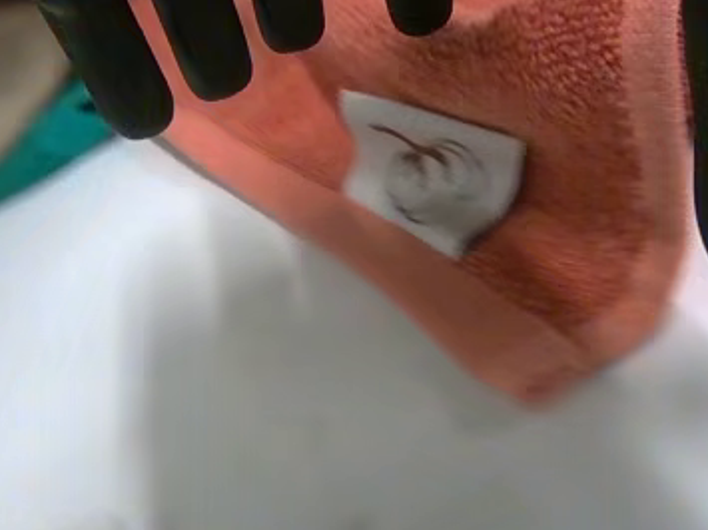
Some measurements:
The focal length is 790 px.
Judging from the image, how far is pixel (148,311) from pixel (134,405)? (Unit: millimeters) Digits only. 36
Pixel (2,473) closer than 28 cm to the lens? yes
